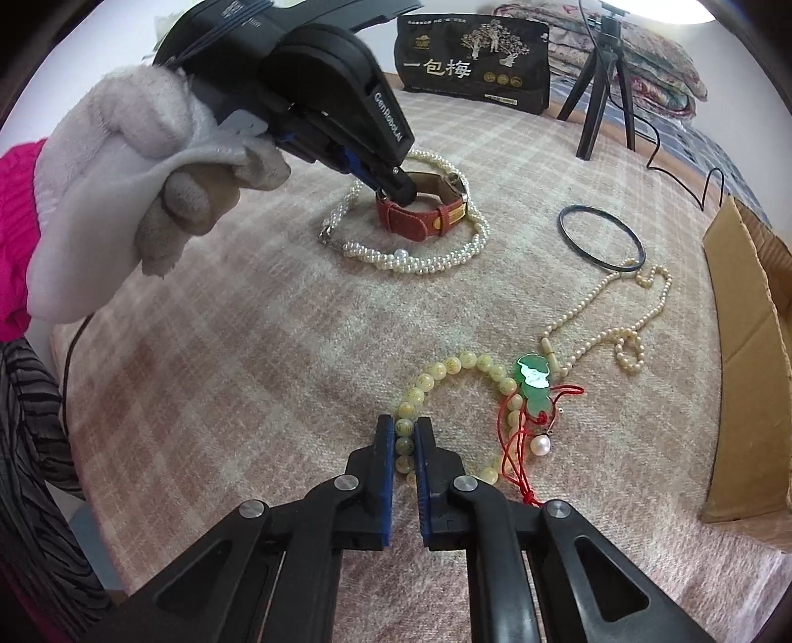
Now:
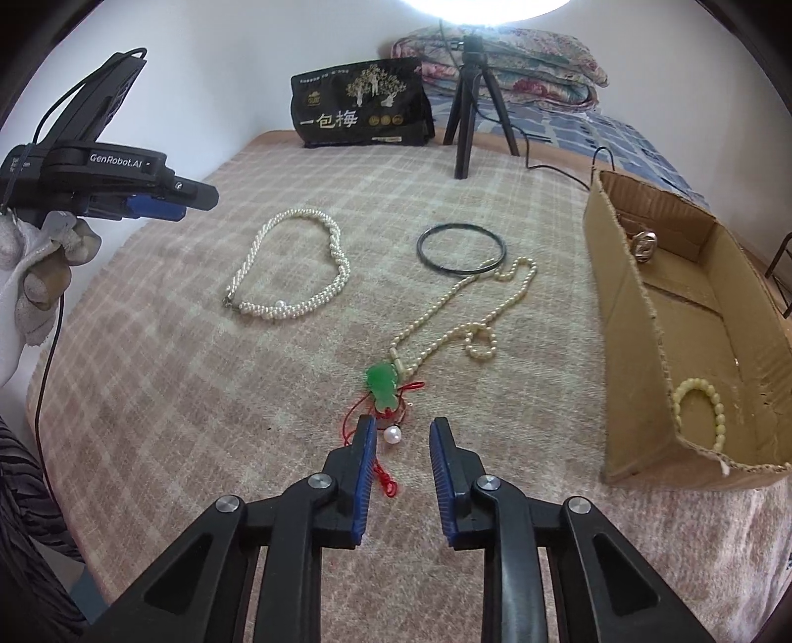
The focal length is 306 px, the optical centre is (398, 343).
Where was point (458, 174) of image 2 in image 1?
[581, 154]
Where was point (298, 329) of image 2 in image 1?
[426, 290]
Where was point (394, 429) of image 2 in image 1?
[544, 439]
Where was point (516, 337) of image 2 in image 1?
[657, 353]
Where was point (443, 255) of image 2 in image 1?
[586, 240]
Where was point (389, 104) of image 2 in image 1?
[508, 64]
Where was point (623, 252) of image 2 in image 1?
[765, 297]
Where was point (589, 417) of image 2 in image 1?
[702, 453]
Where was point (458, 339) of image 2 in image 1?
[609, 342]
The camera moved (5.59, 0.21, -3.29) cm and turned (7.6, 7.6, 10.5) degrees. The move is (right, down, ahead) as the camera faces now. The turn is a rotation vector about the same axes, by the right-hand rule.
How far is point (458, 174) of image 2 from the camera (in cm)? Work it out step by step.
In image 1: (581, 154)
Lens distortion: too large to triangulate
Depth by eye ≈ 31.6 cm
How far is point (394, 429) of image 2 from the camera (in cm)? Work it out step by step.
In image 1: (544, 439)
Lens distortion: too large to triangulate
Depth by eye ≈ 14.7 cm
